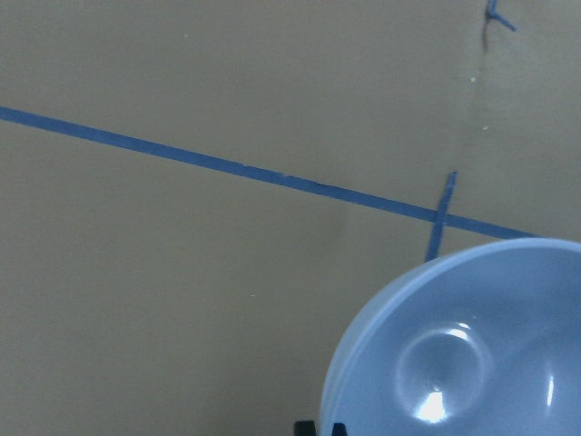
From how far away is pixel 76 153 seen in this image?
0.32 m

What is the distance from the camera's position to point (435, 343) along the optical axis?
0.21 meters

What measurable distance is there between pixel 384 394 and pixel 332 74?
242mm

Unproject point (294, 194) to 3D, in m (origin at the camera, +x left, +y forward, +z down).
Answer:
(-0.003, 0.334, -0.020)

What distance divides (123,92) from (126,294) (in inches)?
6.14

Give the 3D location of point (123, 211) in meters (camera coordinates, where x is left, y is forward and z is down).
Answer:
(0.128, 0.324, -0.007)

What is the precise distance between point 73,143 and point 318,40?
207mm

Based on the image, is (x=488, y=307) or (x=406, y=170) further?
(x=406, y=170)

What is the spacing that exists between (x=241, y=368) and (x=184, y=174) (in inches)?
6.16

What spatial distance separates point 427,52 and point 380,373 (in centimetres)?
26.2

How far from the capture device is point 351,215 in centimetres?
33.7

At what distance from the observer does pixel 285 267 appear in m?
0.33

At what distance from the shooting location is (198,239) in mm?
328

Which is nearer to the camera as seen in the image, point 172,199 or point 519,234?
point 172,199

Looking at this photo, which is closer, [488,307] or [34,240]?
[488,307]

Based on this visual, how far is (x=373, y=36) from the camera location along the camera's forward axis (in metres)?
0.34

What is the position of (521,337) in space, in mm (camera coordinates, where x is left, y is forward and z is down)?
(-111, 202, 56)

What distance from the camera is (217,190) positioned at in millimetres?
330

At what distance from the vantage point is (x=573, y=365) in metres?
0.19

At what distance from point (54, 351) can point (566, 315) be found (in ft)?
1.10

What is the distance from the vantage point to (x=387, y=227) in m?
0.34
